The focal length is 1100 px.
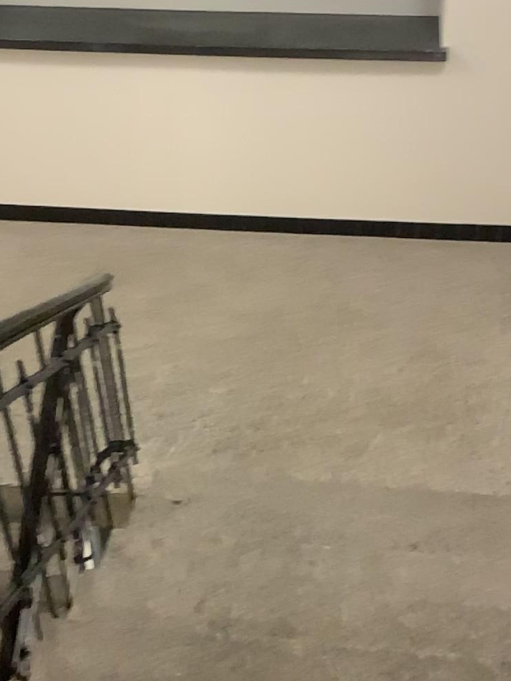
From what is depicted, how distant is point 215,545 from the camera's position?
3504 mm

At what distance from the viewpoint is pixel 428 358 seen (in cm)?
489

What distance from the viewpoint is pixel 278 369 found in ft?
15.9

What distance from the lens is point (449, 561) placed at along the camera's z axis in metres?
3.42

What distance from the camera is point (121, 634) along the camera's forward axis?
2853 mm

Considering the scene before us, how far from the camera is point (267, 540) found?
3548 mm

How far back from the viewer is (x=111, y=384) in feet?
11.9
